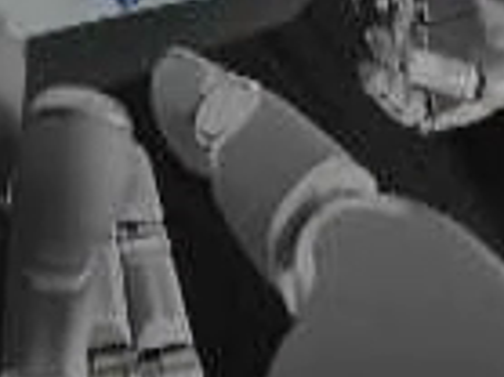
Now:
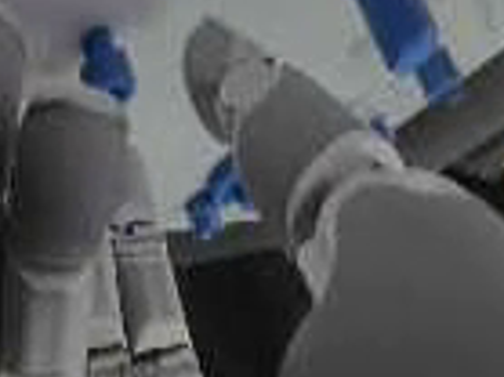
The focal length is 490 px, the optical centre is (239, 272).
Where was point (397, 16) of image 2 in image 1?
out of view
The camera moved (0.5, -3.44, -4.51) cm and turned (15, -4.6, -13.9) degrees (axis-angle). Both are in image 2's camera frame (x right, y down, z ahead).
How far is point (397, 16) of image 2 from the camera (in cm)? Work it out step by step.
Match in image 1: out of view, so can't triangulate
Depth ≈ 10.9 cm
